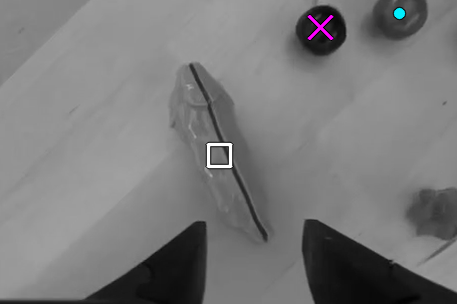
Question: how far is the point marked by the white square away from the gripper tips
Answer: 5.4cm

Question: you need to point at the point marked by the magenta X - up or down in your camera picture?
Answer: up

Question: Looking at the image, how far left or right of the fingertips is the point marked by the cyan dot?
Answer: 8.0cm right

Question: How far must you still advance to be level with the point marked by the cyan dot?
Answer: 8.3cm

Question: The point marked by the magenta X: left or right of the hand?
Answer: right

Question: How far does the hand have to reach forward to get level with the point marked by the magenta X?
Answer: 7.9cm

